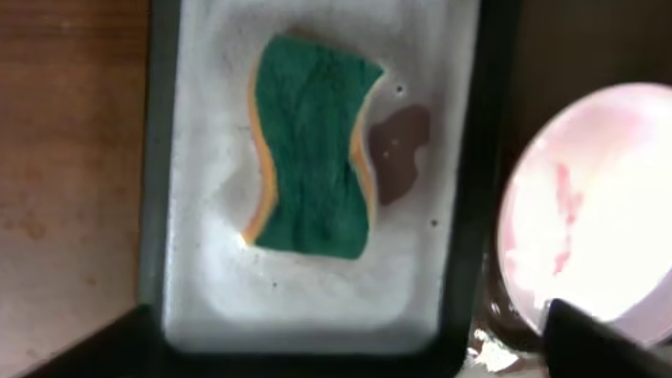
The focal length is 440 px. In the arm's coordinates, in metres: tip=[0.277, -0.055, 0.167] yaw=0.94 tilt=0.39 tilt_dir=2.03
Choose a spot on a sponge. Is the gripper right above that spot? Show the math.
Sponge: at (313, 83)
Where the gripper would land: (303, 201)
Gap right in the image ≈ 0.006 m
Gap up in the image ≈ 0.064 m
Image right, in the arm's axes = (cos(yaw), sin(yaw)) = (cos(0.94), sin(0.94)) = (0.590, 0.808)
Image up, in the arm's axes = (-sin(yaw), cos(yaw)) = (-0.808, 0.590)
Move = gap right * image right + gap up * image up = 0.006 * (0.590, 0.808) + 0.064 * (-0.808, 0.590) = (-0.048, 0.043) m
Target = tip + move = (0.277, -0.055) + (-0.048, 0.043) = (0.229, -0.012) m
Distance to move = sqrt((-0.048)^2 + 0.043^2) = 0.064 m
Lined up (within 0.02 m)? 0.064 >= 0.02, so no
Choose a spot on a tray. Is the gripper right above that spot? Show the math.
Tray: at (189, 373)
Where the gripper would land: (303, 201)
Gap right in the image ≈ -0.067 m
Gap up in the image ≈ -0.106 m
Image right, in the arm's axes = (cos(yaw), sin(yaw)) = (cos(0.94), sin(0.94)) = (0.590, 0.808)
Image up, in the arm's axes = (-sin(yaw), cos(yaw)) = (-0.808, 0.590)
Move = gap right * image right + gap up * image up = -0.067 * (0.590, 0.808) + (-0.106) * (-0.808, 0.590) = (0.046, -0.117) m
Target = tip + move = (0.277, -0.055) + (0.046, -0.117) = (0.323, -0.172) m
Distance to move = sqrt(0.046^2 + (-0.117)^2) = 0.126 m
Lined up (within 0.02 m)? 0.126 >= 0.02, so no
